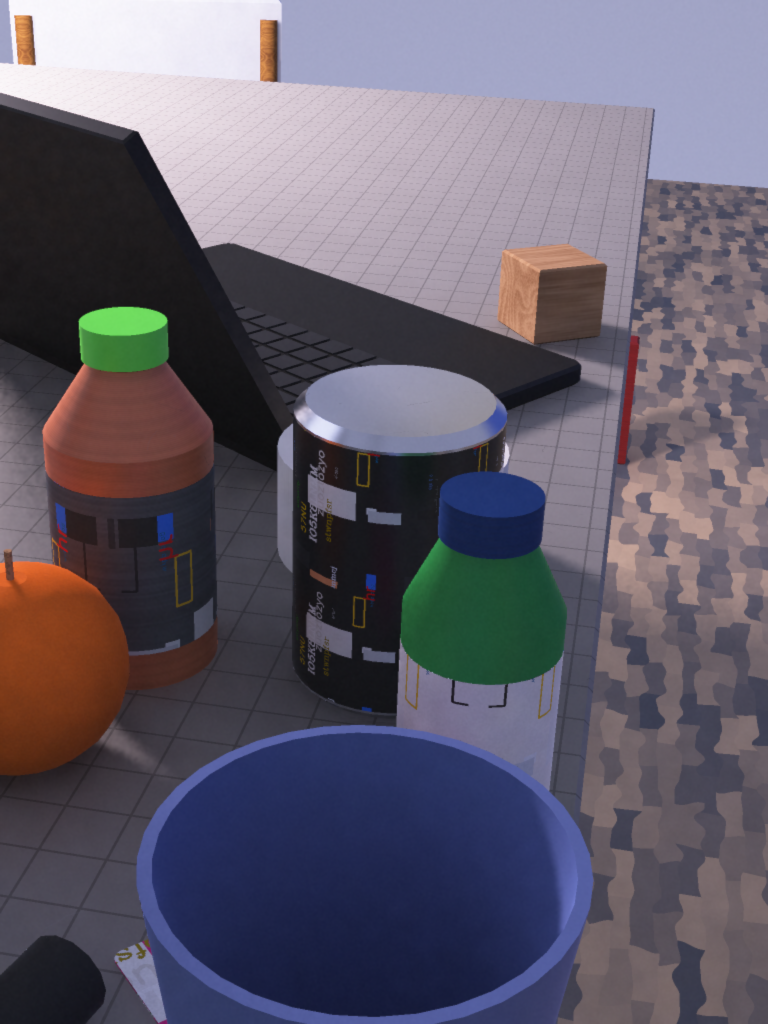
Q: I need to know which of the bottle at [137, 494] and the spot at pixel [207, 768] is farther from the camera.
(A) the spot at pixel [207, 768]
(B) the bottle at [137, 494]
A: B
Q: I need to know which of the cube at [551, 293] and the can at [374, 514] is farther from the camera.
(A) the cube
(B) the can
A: A
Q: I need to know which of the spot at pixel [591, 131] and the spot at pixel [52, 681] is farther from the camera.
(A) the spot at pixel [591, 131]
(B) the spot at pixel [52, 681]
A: A
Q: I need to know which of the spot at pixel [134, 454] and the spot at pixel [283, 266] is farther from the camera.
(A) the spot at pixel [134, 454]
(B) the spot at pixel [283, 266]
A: B
